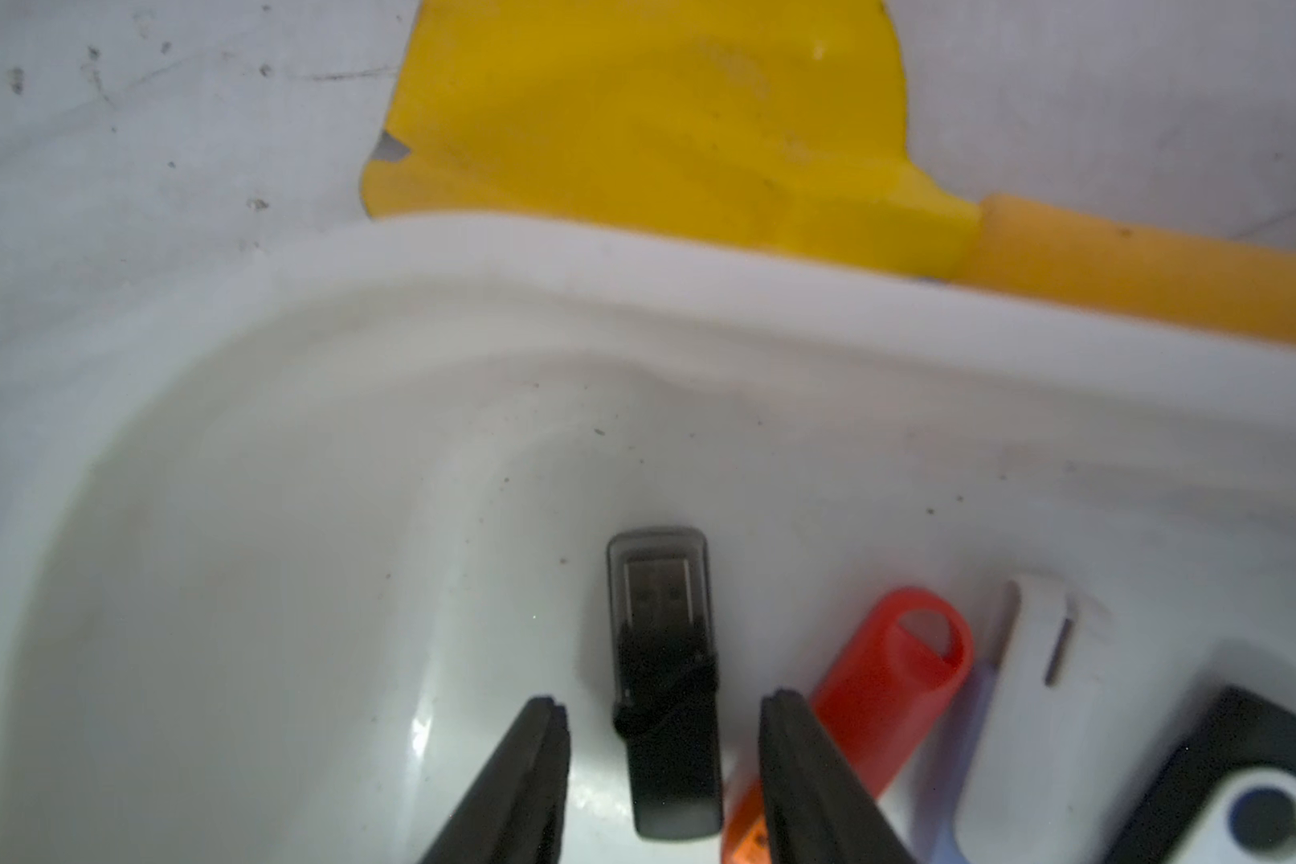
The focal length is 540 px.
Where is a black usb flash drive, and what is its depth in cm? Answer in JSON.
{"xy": [665, 653], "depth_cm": 9.9}
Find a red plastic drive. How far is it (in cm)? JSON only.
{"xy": [891, 669], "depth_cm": 9.4}
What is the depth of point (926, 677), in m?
0.09
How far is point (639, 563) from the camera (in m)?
0.10
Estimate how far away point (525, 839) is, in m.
0.07
